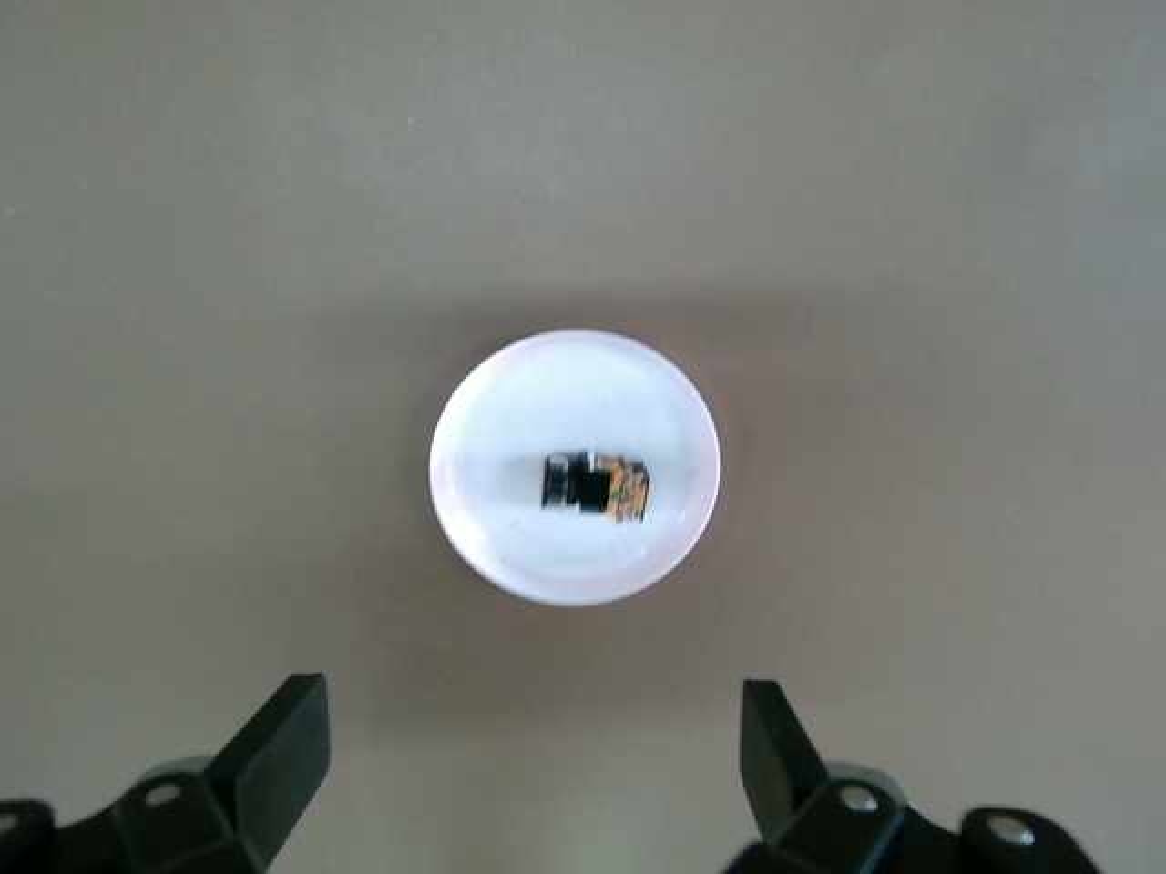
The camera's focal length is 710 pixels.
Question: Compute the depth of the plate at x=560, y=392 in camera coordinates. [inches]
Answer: 17.8

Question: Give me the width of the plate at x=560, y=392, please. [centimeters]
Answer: 18.4

